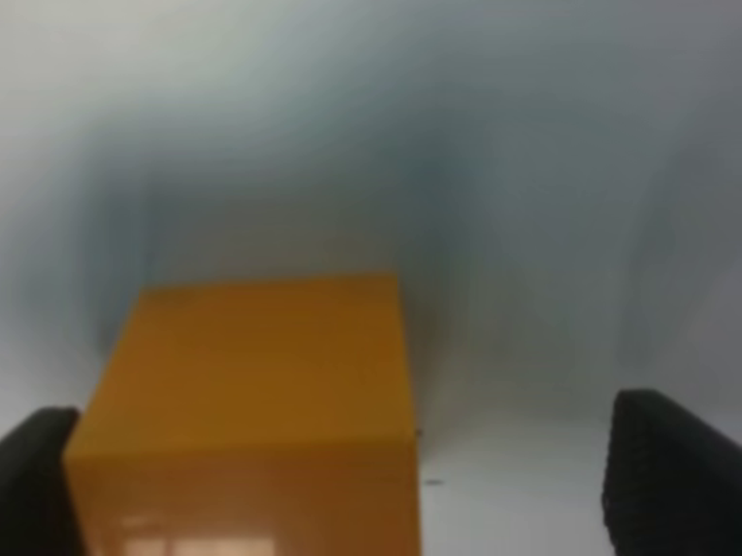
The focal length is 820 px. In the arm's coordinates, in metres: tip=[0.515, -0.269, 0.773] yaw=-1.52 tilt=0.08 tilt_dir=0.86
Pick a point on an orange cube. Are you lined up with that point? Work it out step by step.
Orange cube: pixel (249, 407)
Spot straight below the gripper: (330, 438)
Offset right in the image ≈ -0.009 m
Offset up in the image ≈ 0.016 m
Image right, in the arm's axes = (cos(yaw), sin(yaw)) = (cos(-1.52), sin(-1.52)) = (0.051, -0.999)
Image up, in the arm's axes = (-sin(yaw), cos(yaw)) = (0.999, 0.051)
Move = offset right · image right + offset up · image up = -0.009 · (0.051, -0.999) + 0.016 · (0.999, 0.051) = (0.016, 0.010) m
New position = tip + move = (0.515, -0.269) + (0.016, 0.010) = (0.531, -0.259) m
Distance to move = √(0.016² + 0.010²) = 0.019 m
Lined up (within 0.02 m)? 0.019 < 0.02, so yes
